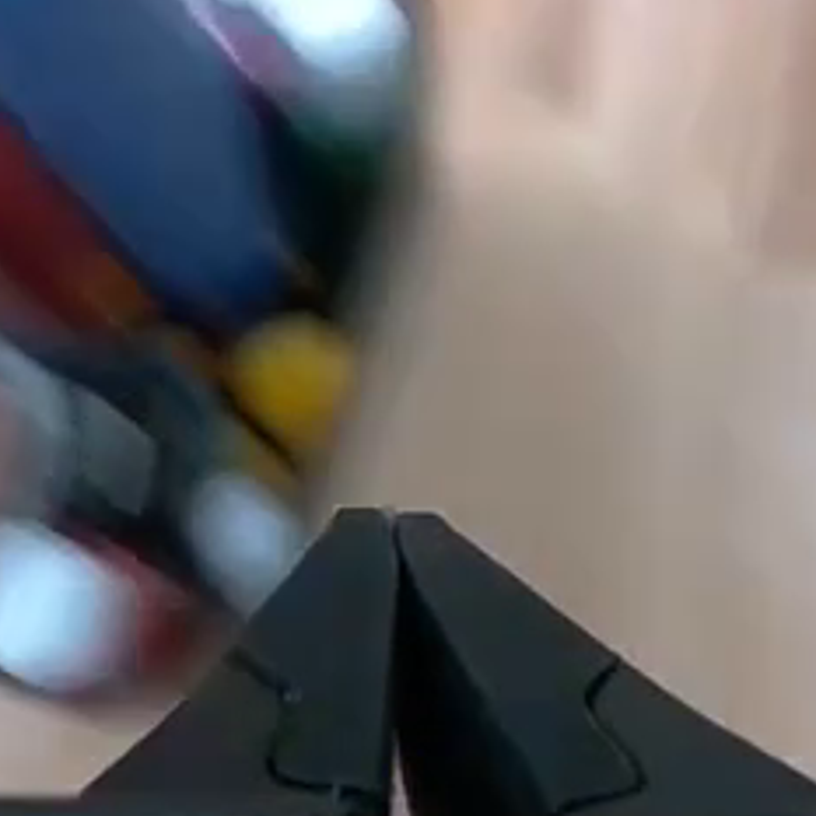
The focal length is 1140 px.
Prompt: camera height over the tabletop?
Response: 11.8 in.

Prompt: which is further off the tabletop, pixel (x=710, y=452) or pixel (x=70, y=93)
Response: Pixel (x=70, y=93).

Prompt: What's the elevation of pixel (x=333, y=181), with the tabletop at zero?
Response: 2.1 in.

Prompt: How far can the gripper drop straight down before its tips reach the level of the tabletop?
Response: 7.6 in.

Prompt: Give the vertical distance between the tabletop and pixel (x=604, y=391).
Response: 0.0 in.

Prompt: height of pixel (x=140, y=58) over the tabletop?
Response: 4.6 in.

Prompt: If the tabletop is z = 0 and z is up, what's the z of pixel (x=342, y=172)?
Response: 2.2 in.

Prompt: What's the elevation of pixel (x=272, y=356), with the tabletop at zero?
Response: 1.5 in.

